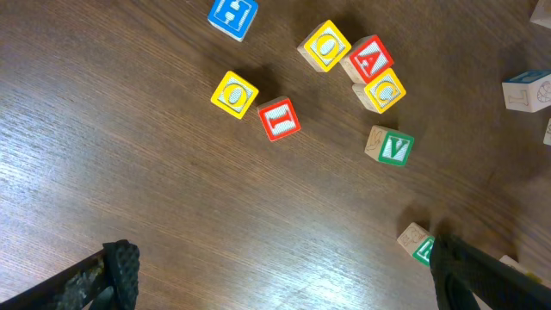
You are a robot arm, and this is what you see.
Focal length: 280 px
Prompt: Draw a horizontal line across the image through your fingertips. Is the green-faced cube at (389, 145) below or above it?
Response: Above.

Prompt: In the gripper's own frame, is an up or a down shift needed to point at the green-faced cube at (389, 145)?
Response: Down.

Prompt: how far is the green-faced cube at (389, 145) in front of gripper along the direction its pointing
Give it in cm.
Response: About 17.0 centimetres.

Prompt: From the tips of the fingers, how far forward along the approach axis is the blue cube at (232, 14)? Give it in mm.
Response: About 172 millimetres.

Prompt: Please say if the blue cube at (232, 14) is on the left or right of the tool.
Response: Left.

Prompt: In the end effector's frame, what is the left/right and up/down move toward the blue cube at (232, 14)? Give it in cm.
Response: 3.3 centimetres left, 7.6 centimetres up.

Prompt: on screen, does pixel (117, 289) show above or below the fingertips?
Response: Below.

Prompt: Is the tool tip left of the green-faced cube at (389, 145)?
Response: Yes.

